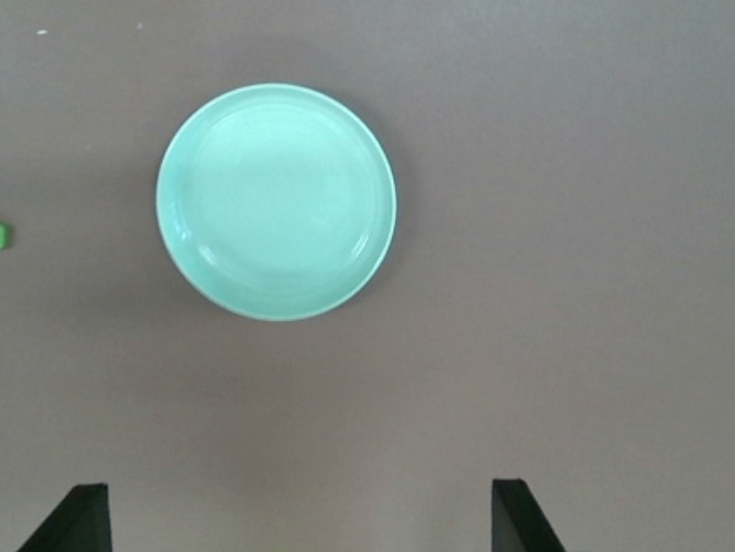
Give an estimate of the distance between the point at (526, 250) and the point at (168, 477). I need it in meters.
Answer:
about 0.407 m
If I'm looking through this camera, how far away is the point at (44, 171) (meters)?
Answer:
about 0.545 m
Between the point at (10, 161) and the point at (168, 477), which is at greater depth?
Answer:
the point at (168, 477)
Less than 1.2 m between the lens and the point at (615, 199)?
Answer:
yes
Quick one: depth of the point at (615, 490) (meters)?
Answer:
about 0.639 m
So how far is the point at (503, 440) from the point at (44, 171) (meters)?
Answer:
about 0.482 m
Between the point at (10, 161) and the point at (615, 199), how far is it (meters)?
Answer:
about 0.519 m
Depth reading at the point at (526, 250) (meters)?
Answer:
about 0.567 m
